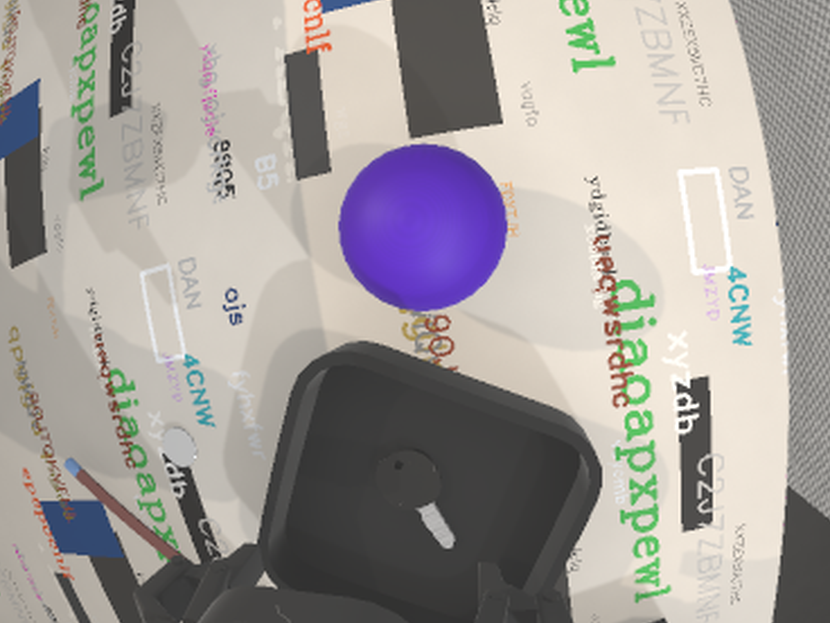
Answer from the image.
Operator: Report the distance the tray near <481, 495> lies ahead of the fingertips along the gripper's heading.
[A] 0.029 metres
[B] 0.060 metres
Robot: B
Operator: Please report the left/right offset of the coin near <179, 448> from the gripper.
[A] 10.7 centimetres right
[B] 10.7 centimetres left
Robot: B
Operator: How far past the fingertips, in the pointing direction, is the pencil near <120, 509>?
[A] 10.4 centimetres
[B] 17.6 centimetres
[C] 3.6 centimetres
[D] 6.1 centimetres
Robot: D
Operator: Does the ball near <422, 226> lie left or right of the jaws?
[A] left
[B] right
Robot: B
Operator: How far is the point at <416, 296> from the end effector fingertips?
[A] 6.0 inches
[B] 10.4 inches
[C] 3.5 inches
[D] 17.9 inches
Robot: C
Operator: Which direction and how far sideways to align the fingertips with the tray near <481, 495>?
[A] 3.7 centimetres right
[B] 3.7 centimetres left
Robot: A
